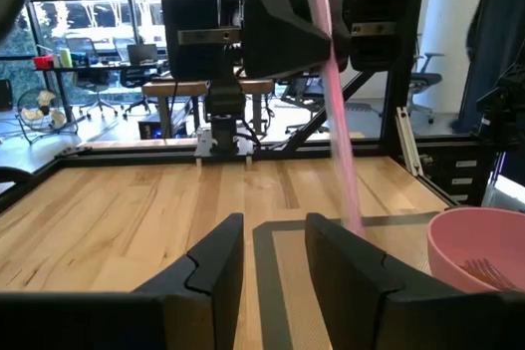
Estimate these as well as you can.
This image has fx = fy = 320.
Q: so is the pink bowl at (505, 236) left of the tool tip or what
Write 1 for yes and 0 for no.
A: 0
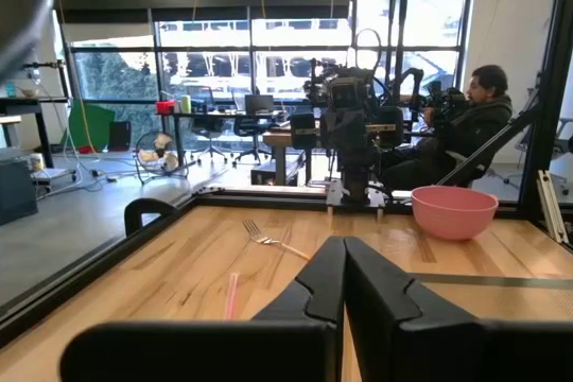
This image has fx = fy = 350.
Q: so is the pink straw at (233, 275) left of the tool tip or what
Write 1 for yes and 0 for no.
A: 1
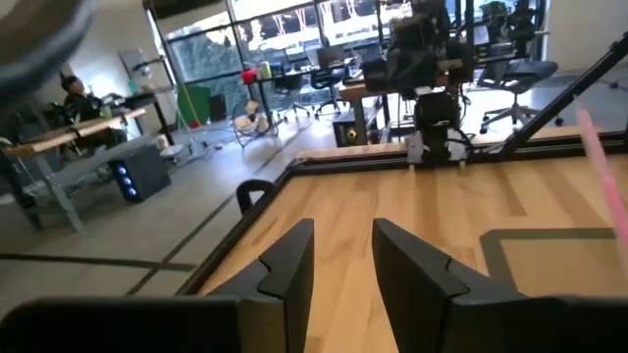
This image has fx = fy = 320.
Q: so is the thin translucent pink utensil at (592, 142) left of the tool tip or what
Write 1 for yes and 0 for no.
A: 0
